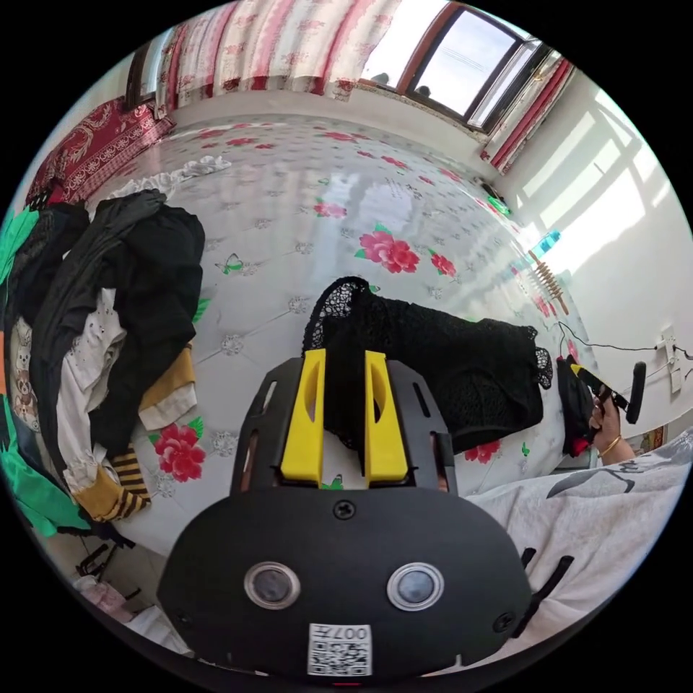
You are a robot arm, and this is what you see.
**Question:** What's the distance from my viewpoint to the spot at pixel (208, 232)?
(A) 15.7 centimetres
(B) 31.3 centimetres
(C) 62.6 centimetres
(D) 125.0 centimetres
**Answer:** B

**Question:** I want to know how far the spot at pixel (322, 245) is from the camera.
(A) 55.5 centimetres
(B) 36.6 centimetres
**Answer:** B

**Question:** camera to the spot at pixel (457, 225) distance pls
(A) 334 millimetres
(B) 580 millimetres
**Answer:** B

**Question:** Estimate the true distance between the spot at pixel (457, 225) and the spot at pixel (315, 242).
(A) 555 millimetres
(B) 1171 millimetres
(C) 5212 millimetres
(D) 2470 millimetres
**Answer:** A

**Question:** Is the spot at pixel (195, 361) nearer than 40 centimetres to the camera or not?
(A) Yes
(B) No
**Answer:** A

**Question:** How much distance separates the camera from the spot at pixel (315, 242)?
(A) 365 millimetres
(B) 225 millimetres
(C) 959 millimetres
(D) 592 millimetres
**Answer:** A

